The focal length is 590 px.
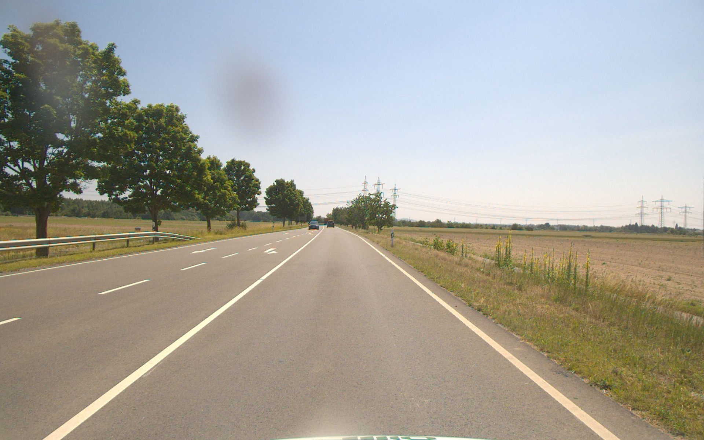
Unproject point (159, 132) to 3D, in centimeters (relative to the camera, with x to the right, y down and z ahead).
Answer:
(-1418, -576, 4239)

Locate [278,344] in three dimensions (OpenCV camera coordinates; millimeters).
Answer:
(-974, 1502, 7299)

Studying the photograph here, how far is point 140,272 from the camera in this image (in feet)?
56.0

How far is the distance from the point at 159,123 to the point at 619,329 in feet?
119

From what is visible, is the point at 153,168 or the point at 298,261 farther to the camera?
the point at 153,168

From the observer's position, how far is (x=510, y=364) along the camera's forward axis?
6.37 metres

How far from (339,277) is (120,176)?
28.5 metres

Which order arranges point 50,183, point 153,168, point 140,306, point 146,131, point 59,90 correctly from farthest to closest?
point 146,131
point 153,168
point 50,183
point 59,90
point 140,306

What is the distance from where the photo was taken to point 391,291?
42.3 feet

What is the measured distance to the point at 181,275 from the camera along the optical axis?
16088 mm

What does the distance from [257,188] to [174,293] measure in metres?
61.1

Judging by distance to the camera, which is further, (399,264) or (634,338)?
(399,264)

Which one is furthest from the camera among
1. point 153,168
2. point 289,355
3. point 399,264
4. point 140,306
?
point 153,168

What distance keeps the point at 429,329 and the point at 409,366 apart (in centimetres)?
222

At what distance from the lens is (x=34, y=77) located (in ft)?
77.7

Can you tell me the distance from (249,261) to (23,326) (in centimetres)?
1347

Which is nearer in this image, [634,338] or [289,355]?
[289,355]

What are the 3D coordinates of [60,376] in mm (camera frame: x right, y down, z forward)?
(-2869, 1469, 5711)

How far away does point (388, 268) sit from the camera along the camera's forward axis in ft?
61.6

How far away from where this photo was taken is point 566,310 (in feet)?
33.3

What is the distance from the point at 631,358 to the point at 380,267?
43.2ft

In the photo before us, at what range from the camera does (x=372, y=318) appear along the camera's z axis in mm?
9224

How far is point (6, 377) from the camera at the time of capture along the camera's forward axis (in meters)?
5.62
